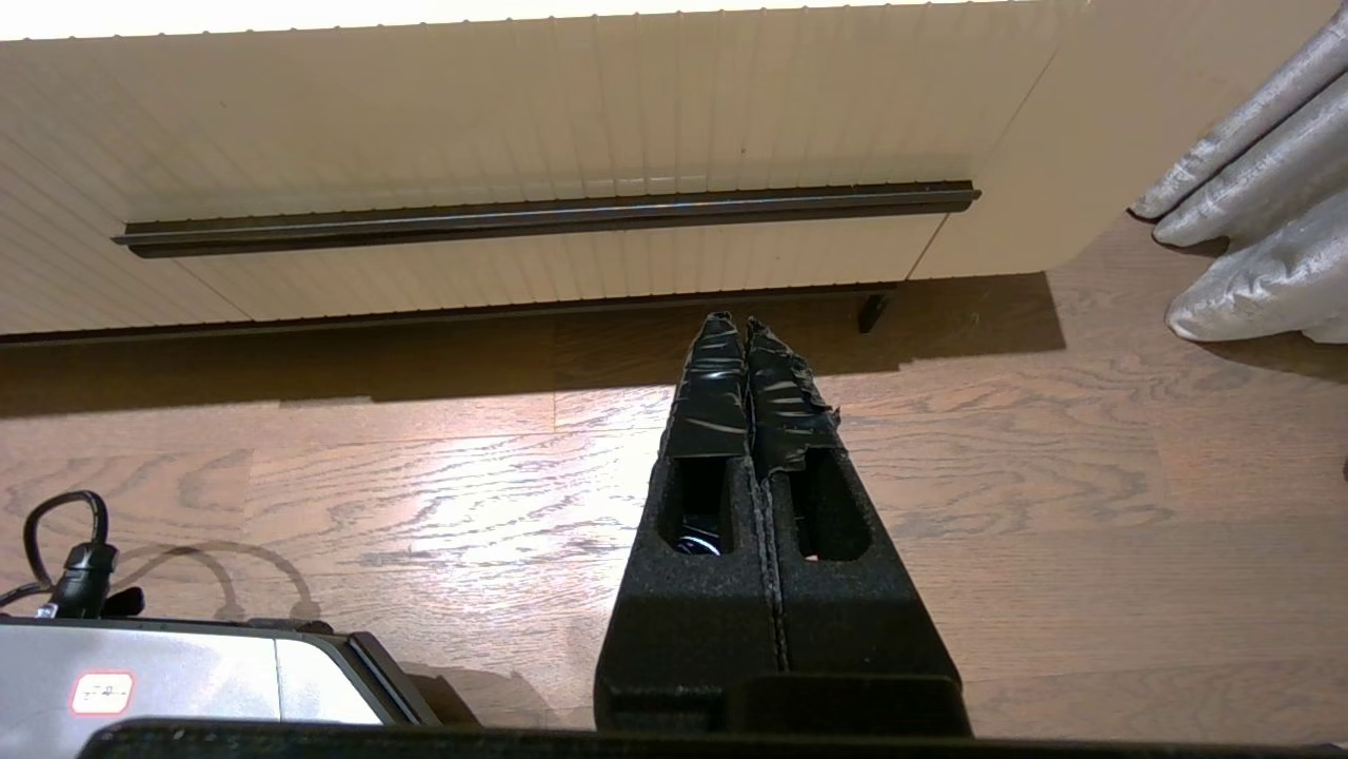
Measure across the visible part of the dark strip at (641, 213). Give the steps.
Physical span ≈ 59.4 cm
Edge pixels: (114, 242), (979, 195)
Span in pixels = √((979 - 114)² + (242 - 195)²) = 866 px
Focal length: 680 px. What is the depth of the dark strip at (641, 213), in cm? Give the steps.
Distance = focal length · physical span / span in pixels = 680 · 59.4 / 866 = 46.6 cm
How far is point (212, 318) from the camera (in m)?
0.591
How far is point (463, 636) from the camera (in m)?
0.640
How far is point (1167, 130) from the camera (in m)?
0.440
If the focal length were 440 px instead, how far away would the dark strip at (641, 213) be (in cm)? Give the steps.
Distance = focal length · physical span / span in pixels = 440 · 59.4 / 866 = 30.2 cm
